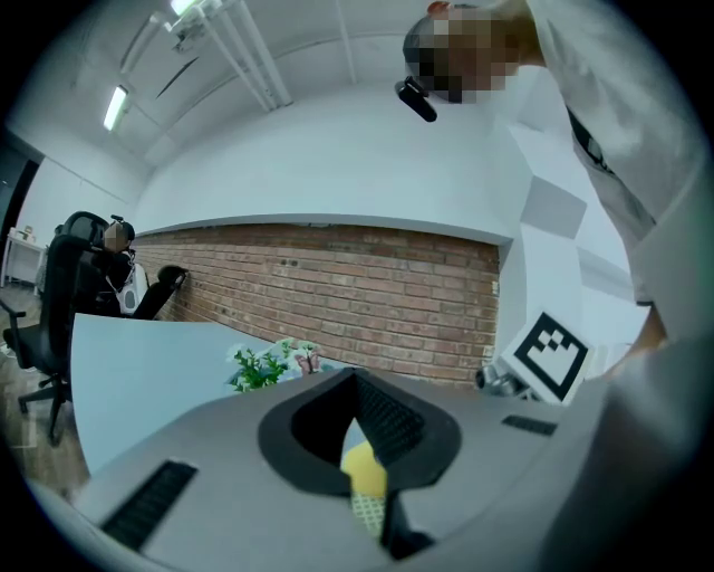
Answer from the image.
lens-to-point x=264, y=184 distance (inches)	34
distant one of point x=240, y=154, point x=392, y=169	point x=240, y=154
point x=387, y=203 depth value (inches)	28
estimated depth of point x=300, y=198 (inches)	31
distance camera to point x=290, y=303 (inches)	33
